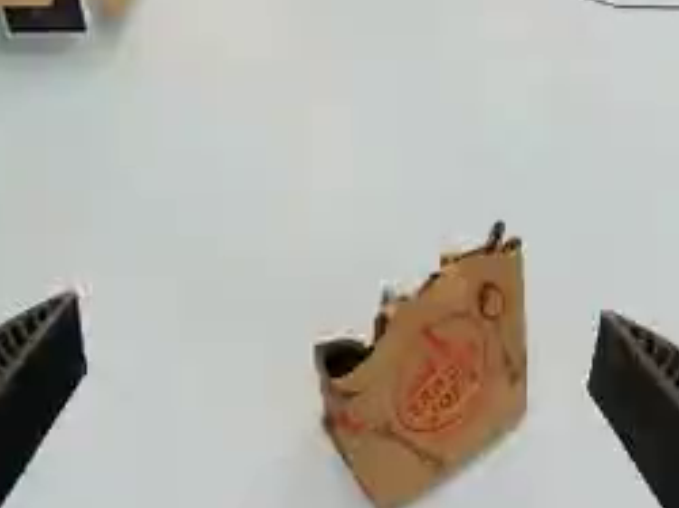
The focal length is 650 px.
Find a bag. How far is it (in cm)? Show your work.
Position in the image: (414, 403)
Edges: (334, 440), (522, 315)
Size in the image = √((522 − 334)² + (440 − 315)²) = 226 px
Actual size ≈ 32.7 cm
Depth = focal length × actual size / size in the image = 650 × 32.7 / 226 = 94.0 cm
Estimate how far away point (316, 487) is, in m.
0.96
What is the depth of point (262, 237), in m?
1.34
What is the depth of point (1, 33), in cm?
190.9
